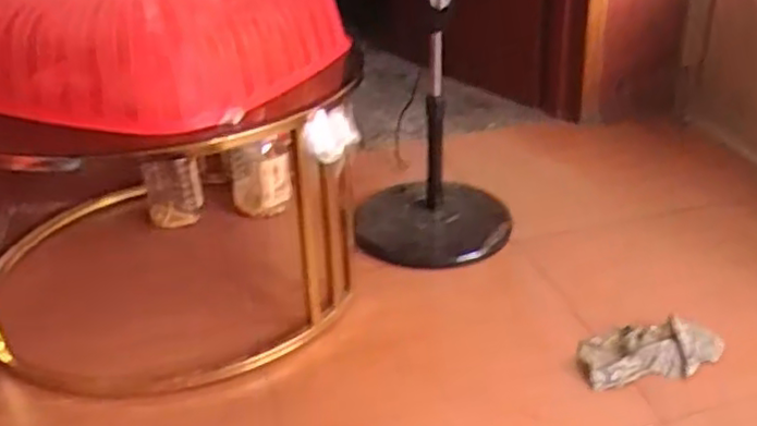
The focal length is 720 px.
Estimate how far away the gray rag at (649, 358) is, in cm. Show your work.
Edge pixels: (576, 363), (723, 341)
Real span ≈ 27.4 cm
Apparent span = √((723 - 576)² + (363 - 341)²) = 149 px
Distance = focal length · real span / apparent span = 720 · 27.4 / 149 = 132.4 cm
